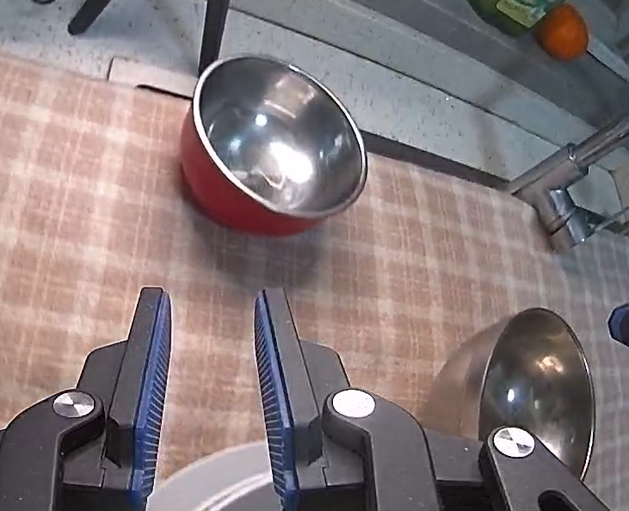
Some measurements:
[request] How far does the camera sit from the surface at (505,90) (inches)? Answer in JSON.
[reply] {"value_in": 22.2}
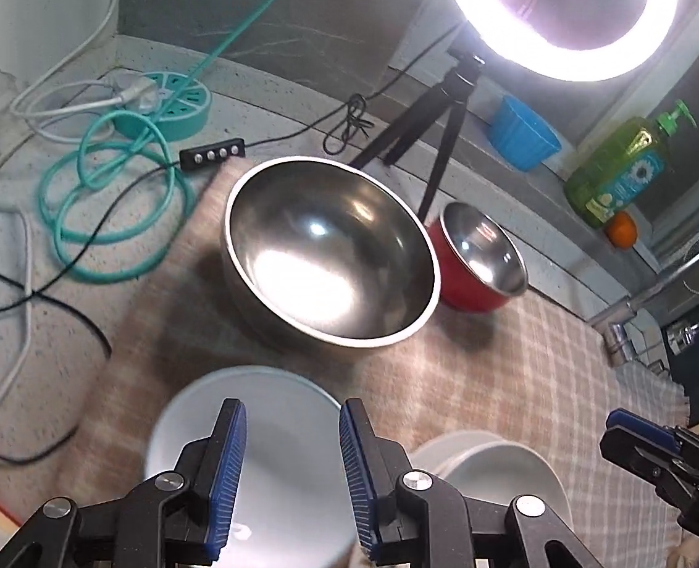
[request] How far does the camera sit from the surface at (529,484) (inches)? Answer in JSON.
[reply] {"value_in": 9.5}
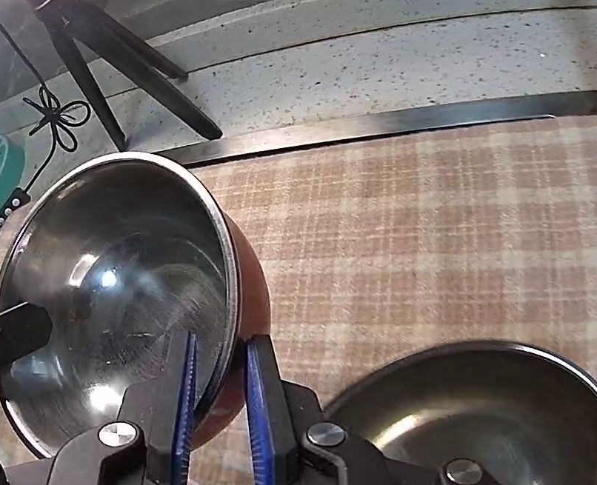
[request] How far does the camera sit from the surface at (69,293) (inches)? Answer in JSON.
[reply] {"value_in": 6.6}
